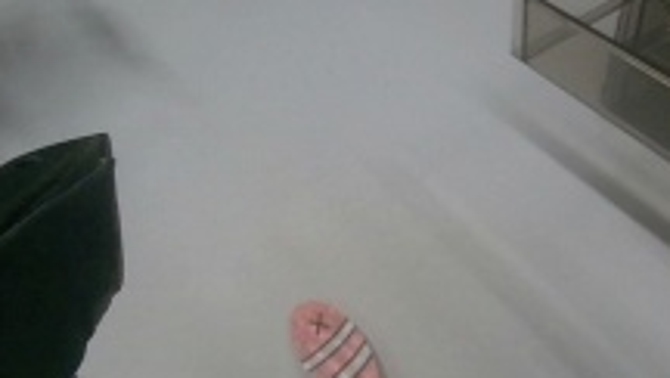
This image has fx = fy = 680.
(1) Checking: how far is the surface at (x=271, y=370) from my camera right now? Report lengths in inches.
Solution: 9.7in
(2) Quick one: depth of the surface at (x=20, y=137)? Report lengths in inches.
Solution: 13.8in
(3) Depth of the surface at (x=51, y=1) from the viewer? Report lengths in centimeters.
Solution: 44.0cm
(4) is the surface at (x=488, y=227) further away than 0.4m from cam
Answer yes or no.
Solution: no
